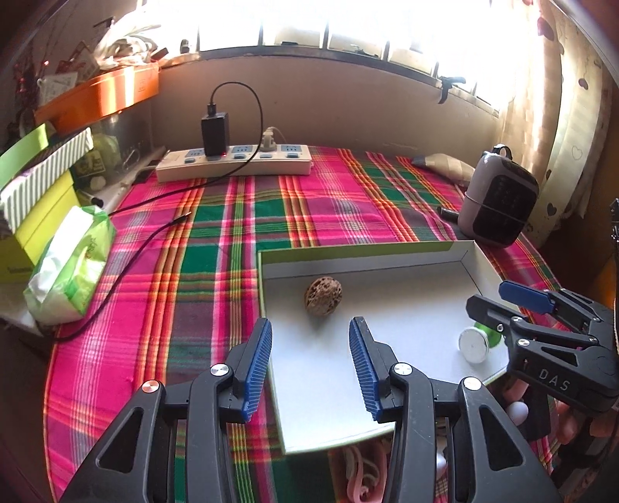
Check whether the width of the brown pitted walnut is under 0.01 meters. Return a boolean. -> false
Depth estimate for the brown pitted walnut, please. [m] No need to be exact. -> 0.17 meters
